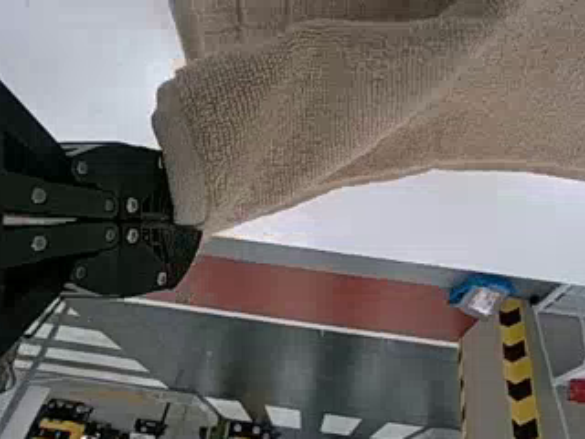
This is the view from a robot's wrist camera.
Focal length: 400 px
[INFO] the point at column 143, row 331 distance from viewpoint: 3.94 m
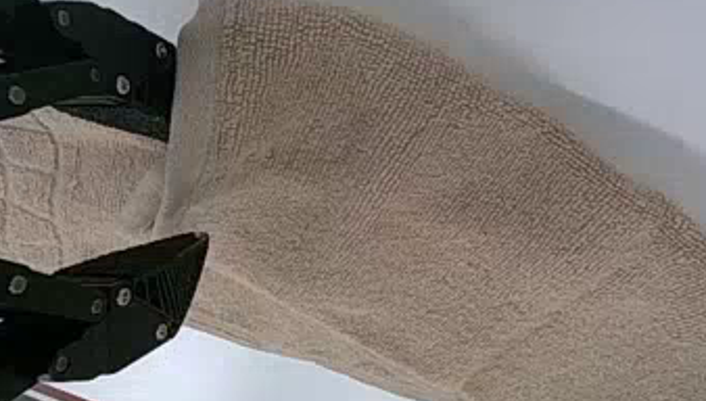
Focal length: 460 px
[INFO] the point at column 214, row 328 distance from viewpoint: 0.30 m
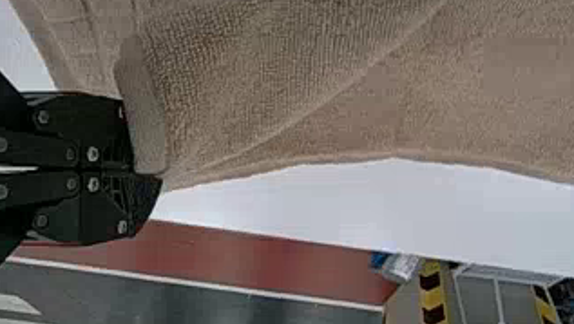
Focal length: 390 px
[INFO] the point at column 129, row 259 distance from viewpoint: 2.76 m
